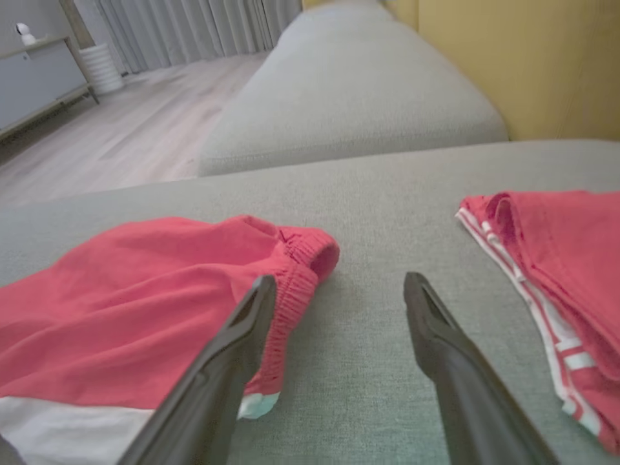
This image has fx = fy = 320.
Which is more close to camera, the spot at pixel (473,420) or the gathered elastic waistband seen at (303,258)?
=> the spot at pixel (473,420)
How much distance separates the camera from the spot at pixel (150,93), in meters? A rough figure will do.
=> 2.74 meters
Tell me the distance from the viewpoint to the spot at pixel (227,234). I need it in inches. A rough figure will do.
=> 8 inches
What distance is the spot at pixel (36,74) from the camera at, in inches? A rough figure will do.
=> 88 inches
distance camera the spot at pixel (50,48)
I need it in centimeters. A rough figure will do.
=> 237 centimeters
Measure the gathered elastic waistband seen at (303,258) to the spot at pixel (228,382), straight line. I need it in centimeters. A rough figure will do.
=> 12 centimeters
